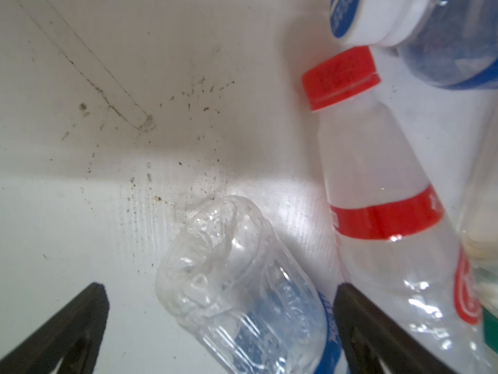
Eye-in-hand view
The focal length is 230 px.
When handing tools across in bottom-to-top image order, which of the blue-capped bottle seen at column 465, row 12 or the red cap seen at column 344, row 76 passes over last?
the blue-capped bottle

To get the red cap seen at column 344, row 76 sliding away from the blue-capped bottle seen at column 465, row 12, which side of it do I hit, left or right, camera view?
right

Looking from the camera, should the label 'the red cap seen at column 344, row 76 is on the right of the blue-capped bottle seen at column 465, row 12' be rejected?
yes

Reading the picture upward from its lower edge, which comes last, the red cap seen at column 344, row 76 or the blue-capped bottle seen at column 465, row 12?
the blue-capped bottle

